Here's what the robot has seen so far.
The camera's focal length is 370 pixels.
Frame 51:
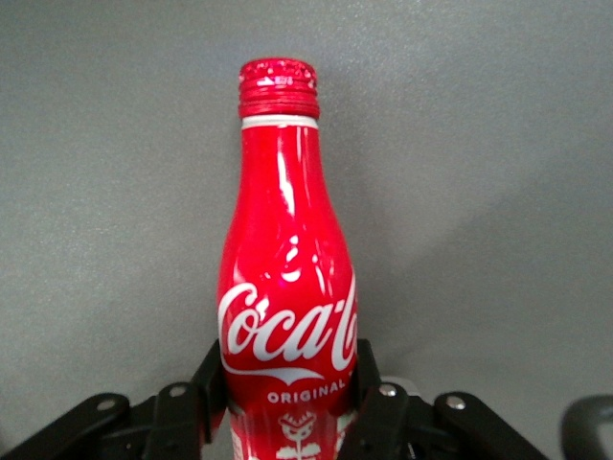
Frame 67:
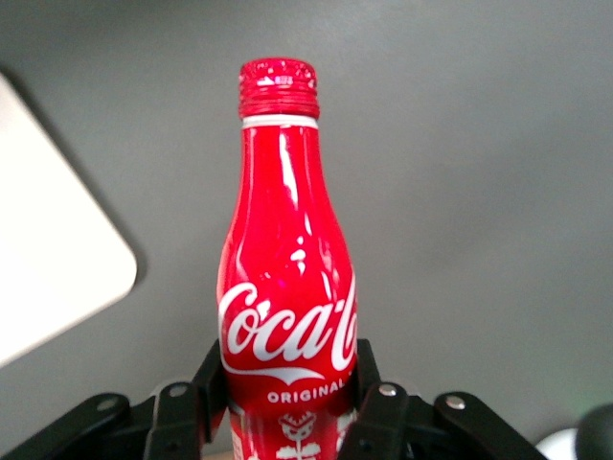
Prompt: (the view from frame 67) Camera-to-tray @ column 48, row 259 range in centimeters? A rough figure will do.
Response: The tray @ column 48, row 259 sits about 40 centimeters away.

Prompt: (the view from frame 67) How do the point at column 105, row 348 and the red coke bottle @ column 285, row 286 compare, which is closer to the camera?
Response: The red coke bottle @ column 285, row 286, I think.

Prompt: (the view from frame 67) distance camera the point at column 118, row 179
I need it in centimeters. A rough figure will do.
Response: Around 39 centimeters.

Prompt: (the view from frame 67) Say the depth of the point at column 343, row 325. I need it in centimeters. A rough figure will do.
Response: Approximately 12 centimeters.

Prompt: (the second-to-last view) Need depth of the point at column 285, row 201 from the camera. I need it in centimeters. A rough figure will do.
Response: Its depth is about 12 centimeters.

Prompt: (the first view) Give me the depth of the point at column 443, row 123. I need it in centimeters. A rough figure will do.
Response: About 16 centimeters.

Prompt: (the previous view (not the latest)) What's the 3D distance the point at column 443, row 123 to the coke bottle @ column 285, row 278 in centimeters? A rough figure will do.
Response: About 10 centimeters apart.

